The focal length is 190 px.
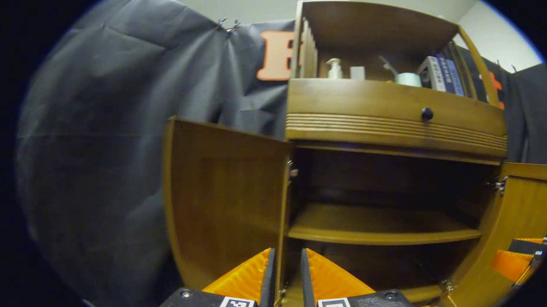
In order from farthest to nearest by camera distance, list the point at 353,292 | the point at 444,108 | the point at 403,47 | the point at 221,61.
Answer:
the point at 221,61 > the point at 403,47 > the point at 444,108 > the point at 353,292

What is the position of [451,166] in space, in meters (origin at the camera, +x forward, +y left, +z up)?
(0.537, -0.756, -0.046)

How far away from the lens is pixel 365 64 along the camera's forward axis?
63.5 centimetres

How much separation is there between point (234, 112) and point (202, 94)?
0.183 meters

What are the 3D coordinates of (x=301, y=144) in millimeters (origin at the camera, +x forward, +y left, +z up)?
(367, -55, 21)

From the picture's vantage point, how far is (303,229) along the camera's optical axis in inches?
16.32

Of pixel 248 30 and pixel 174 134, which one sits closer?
pixel 174 134

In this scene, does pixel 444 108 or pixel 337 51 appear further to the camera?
pixel 337 51

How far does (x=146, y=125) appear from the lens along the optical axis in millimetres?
527

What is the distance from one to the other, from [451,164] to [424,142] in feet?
1.850

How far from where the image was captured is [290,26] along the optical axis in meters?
0.875

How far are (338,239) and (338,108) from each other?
1.024 ft

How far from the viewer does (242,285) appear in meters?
0.076

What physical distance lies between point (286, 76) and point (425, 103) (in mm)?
740

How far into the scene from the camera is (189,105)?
69.5cm

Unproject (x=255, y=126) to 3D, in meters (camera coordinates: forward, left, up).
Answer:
(0.844, 0.081, 0.141)

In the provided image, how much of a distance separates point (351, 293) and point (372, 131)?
0.998 feet

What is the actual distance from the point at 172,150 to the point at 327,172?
2.065 feet

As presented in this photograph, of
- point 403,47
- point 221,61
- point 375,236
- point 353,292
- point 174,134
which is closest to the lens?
point 353,292

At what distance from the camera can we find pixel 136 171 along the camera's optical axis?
48.4 cm

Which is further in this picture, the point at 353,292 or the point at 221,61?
the point at 221,61

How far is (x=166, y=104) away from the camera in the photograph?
1.952 ft

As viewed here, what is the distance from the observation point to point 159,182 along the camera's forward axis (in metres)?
0.576
